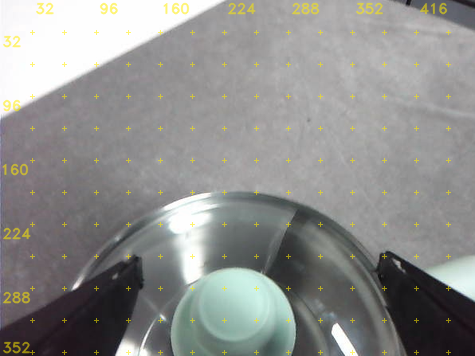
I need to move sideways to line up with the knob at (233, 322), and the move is one centimetre to the left.
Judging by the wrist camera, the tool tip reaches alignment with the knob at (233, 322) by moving down.
